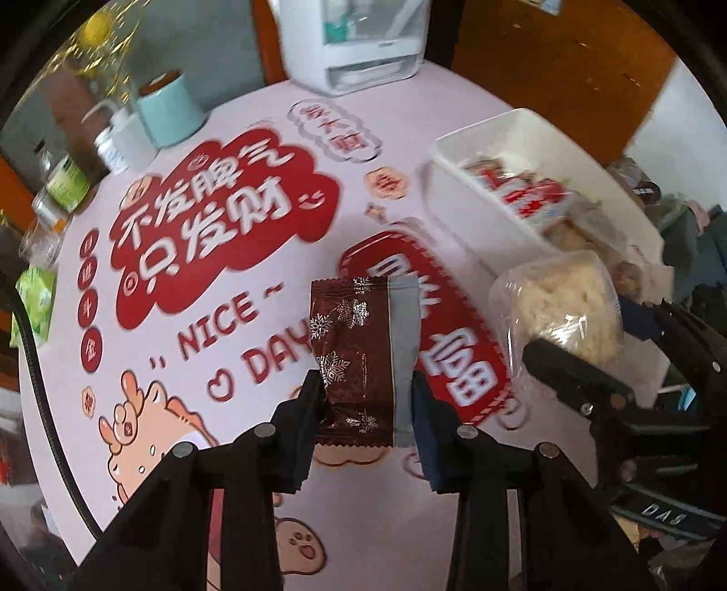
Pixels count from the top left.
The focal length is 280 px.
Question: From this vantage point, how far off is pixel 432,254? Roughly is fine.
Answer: 28 cm

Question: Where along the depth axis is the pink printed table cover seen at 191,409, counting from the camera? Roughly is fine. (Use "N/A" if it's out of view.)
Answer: 22 cm

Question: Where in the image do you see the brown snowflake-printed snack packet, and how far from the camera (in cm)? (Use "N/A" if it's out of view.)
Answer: 364,359, 11 cm

